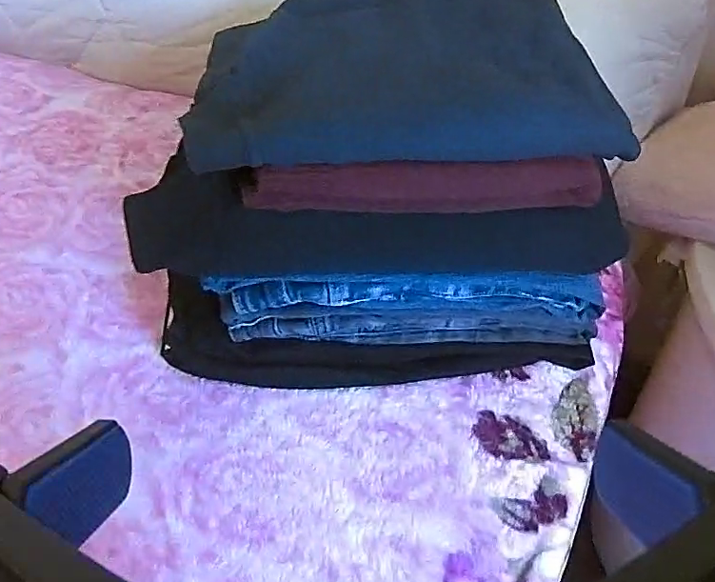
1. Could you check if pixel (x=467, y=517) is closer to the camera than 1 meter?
Yes.
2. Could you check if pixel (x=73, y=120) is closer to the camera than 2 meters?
Yes.
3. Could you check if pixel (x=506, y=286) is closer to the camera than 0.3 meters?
No.
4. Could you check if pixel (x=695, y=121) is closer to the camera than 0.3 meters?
No.
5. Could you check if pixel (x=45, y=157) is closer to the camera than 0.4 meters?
No.
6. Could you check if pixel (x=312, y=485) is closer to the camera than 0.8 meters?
Yes.
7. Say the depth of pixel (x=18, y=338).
About 0.571 meters.
